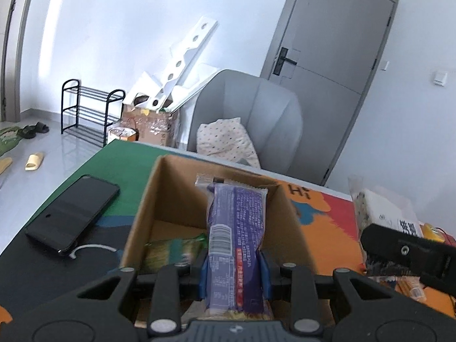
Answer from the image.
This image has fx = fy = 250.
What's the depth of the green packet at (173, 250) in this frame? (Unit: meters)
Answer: 0.222 meters
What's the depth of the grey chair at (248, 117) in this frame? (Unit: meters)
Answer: 1.040 meters
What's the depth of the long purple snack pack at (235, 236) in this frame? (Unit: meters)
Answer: 0.144 meters
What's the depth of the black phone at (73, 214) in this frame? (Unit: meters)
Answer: 0.268 meters
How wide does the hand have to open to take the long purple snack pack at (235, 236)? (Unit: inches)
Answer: 1.2 inches
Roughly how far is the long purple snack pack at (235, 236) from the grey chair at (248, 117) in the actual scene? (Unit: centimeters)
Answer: 97.2 centimeters
